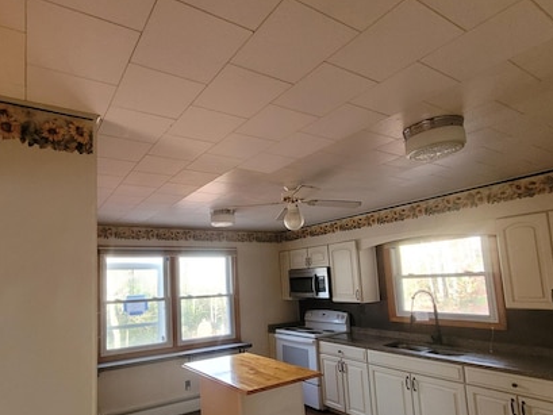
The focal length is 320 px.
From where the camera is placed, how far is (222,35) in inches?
39.6

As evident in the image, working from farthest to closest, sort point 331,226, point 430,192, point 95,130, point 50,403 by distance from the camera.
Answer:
point 331,226
point 430,192
point 95,130
point 50,403

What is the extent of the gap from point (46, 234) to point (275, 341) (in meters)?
4.11

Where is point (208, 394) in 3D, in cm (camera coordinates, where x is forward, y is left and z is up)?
(242, 57, -154)

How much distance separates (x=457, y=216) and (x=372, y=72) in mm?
2659

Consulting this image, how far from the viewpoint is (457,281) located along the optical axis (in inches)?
144

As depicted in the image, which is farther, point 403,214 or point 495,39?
point 403,214

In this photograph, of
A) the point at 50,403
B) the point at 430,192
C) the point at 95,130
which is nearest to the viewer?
the point at 50,403

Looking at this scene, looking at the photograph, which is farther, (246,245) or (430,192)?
(246,245)

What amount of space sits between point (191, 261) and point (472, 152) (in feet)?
10.9

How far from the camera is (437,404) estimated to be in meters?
3.01

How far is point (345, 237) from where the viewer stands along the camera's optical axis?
14.6 ft

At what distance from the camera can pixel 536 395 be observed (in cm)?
258

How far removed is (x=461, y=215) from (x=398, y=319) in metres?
1.37

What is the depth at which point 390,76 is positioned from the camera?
1333mm

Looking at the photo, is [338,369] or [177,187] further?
[338,369]

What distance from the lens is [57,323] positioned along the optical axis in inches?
41.5

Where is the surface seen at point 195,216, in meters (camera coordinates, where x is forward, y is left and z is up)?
(3.66, 0.99, -0.13)

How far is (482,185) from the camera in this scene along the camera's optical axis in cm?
333

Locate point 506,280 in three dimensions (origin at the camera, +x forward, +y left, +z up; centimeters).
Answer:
(313, -188, -66)

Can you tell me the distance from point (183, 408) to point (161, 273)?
69.2 inches

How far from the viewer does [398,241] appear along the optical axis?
161 inches

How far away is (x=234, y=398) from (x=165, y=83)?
2.10 meters
